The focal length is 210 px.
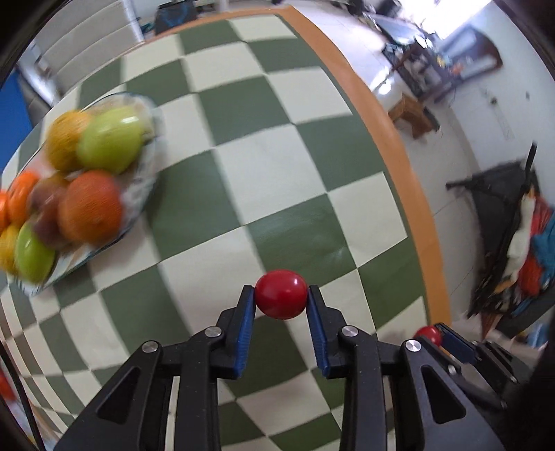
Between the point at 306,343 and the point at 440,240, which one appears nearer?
the point at 306,343

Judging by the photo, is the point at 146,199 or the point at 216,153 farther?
the point at 216,153

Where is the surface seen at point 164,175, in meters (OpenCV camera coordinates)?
(-0.100, -0.053, 0.163)

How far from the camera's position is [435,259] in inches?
8.27

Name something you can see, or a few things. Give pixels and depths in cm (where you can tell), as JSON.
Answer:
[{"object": "checked tablecloth", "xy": [264, 167], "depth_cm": 17.9}, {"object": "glass fruit plate", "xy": [147, 180]}, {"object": "smooth red tomato", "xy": [281, 298], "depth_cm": 11.0}]

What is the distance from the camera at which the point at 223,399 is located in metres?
0.16

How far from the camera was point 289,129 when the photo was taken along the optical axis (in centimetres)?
18.5

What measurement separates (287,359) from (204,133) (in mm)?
222

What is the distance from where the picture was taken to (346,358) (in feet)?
0.21

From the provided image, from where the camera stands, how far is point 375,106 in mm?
206

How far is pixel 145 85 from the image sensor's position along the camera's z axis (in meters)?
0.16

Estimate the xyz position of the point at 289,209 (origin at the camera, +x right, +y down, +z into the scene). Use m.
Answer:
(0.009, -0.023, 0.181)

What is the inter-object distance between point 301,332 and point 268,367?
0.153ft

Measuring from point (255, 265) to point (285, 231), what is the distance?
38mm

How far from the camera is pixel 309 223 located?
183 millimetres

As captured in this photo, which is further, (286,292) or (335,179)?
(335,179)

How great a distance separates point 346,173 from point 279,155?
6.7cm

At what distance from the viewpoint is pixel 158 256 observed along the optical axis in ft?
0.52
